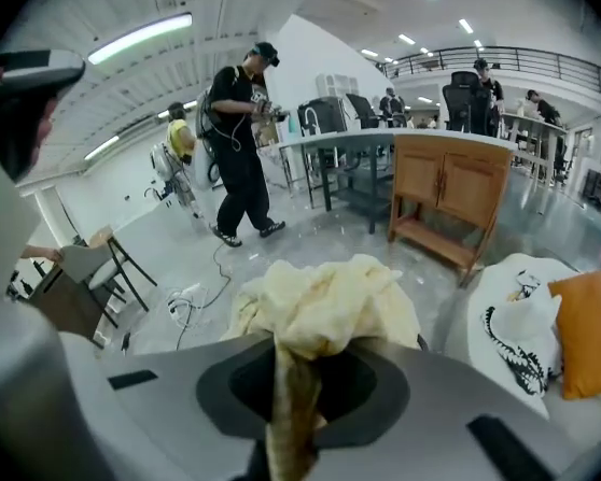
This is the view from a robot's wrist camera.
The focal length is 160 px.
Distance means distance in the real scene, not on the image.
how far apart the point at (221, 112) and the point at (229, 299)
It's about 127.4 cm.
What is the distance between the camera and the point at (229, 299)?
That's 98.9 cm.
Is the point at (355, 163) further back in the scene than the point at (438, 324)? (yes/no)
Yes.
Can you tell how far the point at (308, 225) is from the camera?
Estimated at 163.8 cm.
